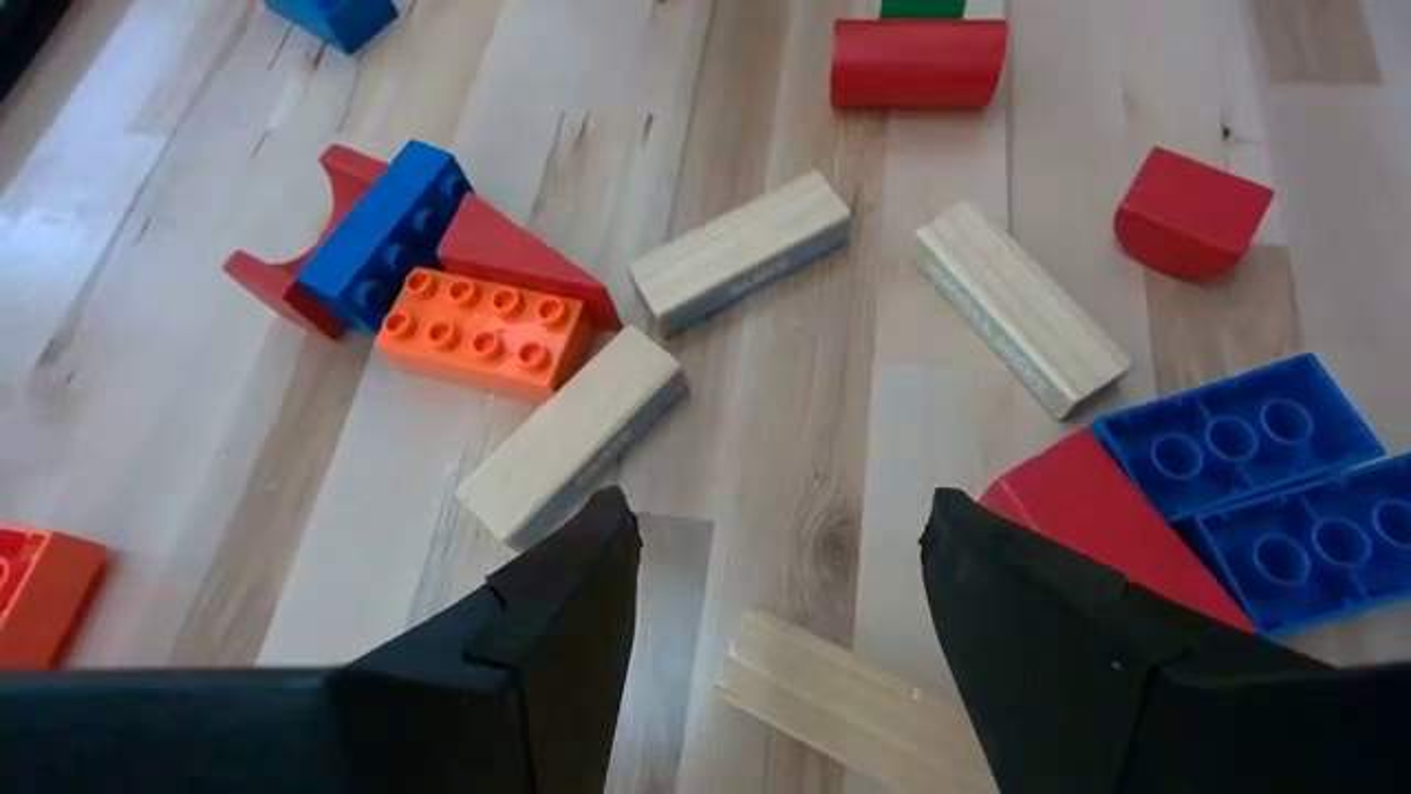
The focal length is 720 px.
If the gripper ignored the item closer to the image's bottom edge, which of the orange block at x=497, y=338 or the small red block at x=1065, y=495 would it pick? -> the orange block
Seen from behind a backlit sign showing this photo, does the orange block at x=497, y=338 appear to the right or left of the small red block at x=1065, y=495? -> right
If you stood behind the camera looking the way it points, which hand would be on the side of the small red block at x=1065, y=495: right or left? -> right
